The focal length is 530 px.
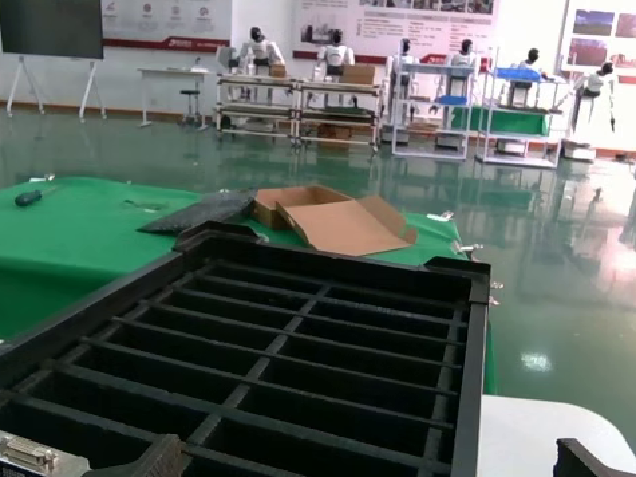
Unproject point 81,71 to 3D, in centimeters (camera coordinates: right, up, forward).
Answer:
(-319.9, 225.4, 710.8)

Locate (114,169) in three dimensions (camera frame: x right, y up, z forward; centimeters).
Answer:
(-181.9, 61.8, 473.9)

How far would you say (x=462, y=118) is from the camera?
6.256 meters

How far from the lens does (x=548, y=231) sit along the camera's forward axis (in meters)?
3.854

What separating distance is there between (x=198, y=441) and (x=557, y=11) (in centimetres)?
714.1

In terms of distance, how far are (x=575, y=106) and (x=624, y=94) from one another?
0.714 m

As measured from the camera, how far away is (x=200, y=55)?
6868 mm

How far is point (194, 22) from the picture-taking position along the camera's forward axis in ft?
22.210

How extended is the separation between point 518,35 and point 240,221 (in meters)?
6.182

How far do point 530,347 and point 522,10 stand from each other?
534.9cm

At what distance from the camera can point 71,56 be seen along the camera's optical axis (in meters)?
6.741

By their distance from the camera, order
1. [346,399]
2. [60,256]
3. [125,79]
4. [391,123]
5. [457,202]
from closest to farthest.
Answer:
[346,399], [60,256], [457,202], [391,123], [125,79]

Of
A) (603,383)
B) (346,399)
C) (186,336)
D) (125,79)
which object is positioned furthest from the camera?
(125,79)

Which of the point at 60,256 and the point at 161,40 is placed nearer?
the point at 60,256

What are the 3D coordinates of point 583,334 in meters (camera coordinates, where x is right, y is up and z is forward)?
(1.219, -0.441, 2.368)

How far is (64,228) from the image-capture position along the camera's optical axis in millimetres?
1133

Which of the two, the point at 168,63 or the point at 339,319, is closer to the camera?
the point at 339,319

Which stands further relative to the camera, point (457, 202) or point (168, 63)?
point (168, 63)

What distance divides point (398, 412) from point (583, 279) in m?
3.016

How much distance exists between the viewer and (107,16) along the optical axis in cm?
691.2

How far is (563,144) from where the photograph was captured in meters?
6.351

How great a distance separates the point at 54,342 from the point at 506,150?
660.6 centimetres

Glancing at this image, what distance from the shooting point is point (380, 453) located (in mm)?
316
